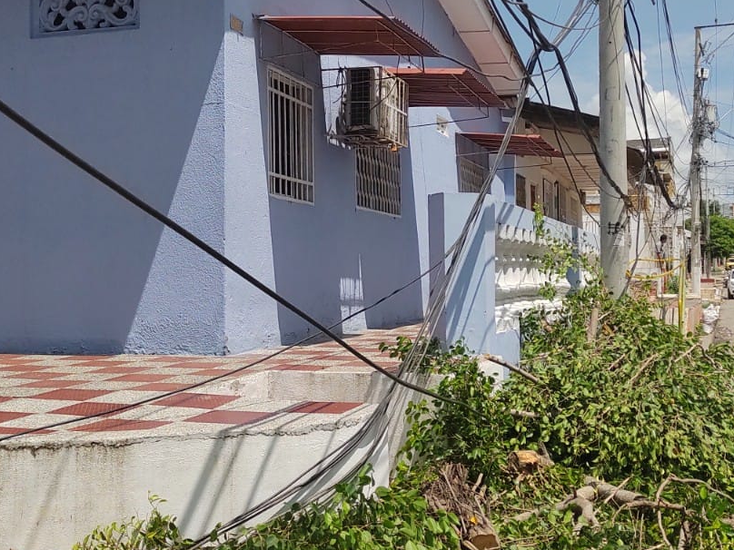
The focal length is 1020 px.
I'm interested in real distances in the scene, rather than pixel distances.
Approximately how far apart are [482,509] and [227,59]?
3.39m

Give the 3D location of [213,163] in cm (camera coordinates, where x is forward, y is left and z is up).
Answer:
(646, 99, 72)

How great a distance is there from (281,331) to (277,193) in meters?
0.98

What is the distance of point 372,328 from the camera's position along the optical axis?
9.16m

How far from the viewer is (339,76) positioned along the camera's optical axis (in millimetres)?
8332

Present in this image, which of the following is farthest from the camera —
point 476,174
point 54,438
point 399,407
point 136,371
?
point 476,174

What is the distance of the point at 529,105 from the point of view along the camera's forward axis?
35.4 ft

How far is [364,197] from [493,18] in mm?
3558

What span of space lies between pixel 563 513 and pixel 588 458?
0.81 m

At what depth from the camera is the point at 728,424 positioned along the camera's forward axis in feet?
17.1

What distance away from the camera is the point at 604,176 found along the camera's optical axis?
759cm

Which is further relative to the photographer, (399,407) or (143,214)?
(143,214)

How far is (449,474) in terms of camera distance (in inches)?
187

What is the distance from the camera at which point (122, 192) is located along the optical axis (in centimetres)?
219

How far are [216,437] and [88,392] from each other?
138 cm

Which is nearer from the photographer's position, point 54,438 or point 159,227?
point 54,438

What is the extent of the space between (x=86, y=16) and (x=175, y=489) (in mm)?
4175

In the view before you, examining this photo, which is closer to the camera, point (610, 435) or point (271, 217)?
point (610, 435)

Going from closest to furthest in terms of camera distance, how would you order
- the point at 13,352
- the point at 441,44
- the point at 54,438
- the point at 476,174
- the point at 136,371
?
the point at 54,438 < the point at 136,371 < the point at 13,352 < the point at 441,44 < the point at 476,174

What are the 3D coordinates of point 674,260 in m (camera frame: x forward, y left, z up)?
(24.07, -7.12, 0.35)

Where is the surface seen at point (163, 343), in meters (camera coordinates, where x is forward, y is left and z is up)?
(6.61, 1.33, -0.44)

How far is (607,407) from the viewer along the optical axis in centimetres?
507

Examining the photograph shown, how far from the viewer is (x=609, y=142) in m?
7.81
